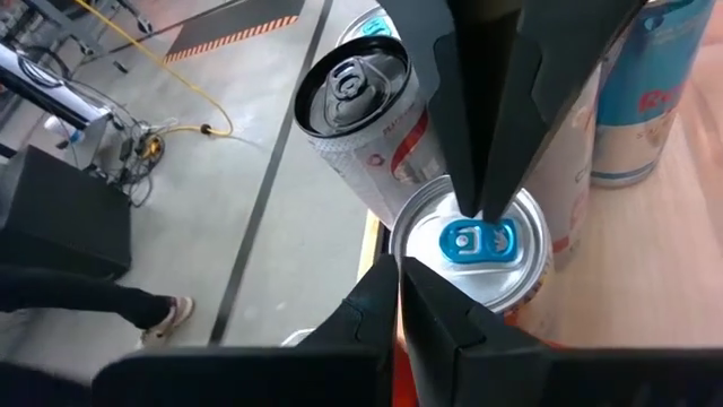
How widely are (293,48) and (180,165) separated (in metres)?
0.991

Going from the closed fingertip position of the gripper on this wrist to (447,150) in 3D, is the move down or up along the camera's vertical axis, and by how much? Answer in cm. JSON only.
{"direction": "up", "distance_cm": 3.3}

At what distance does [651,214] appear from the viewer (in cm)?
21.9

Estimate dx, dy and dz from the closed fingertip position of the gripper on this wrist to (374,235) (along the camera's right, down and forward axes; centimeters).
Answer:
(-0.1, 0.7, 21.7)

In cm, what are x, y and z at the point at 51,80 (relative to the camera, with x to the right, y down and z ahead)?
(-215.6, -86.7, 249.0)

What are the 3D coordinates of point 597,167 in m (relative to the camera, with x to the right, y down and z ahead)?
(0.142, -0.024, 0.222)

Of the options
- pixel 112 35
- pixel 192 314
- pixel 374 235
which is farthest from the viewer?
pixel 112 35

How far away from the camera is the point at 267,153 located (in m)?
1.870

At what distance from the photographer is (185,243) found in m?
1.820

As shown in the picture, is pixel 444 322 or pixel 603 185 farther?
pixel 603 185

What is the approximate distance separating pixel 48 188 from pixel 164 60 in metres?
1.693

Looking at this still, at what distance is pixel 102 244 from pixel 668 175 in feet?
7.438

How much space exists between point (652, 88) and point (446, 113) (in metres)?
0.136

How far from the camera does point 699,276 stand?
0.645 feet

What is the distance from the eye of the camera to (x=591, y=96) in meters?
0.121

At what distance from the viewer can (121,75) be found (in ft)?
10.923

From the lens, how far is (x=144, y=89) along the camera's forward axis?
2.959 meters

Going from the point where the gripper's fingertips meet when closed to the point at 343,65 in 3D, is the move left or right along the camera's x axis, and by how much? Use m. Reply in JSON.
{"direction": "left", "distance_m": 0.019}

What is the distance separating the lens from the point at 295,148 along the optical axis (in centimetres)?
178.6

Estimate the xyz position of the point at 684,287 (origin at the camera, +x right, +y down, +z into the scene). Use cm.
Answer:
(17.4, 4.4, 19.7)

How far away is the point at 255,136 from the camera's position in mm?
1985

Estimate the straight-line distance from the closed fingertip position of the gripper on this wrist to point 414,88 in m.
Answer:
0.069

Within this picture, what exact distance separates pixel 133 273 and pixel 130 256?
0.135 metres

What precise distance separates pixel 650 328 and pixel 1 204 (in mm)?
2279

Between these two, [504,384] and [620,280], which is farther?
[620,280]

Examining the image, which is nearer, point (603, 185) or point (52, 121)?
point (603, 185)

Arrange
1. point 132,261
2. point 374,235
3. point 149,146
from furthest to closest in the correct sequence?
point 149,146
point 132,261
point 374,235
